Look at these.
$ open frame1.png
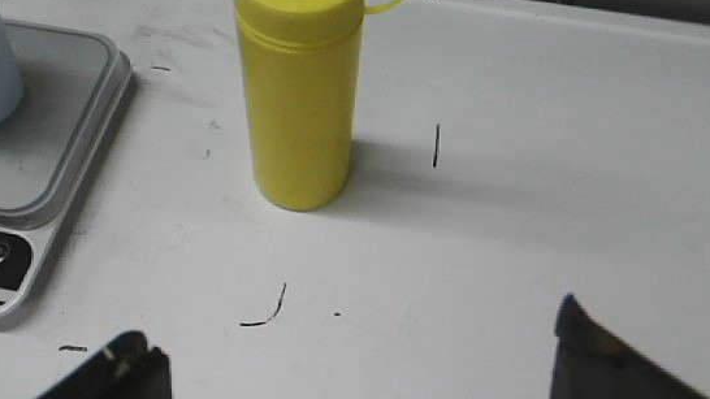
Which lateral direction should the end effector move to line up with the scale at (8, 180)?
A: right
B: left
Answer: B
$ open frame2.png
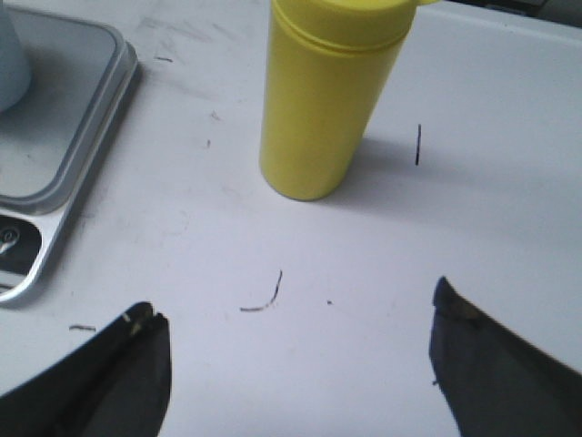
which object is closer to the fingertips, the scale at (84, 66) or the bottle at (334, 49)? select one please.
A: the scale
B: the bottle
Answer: B
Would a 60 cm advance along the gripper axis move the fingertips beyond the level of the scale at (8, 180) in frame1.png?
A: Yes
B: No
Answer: A
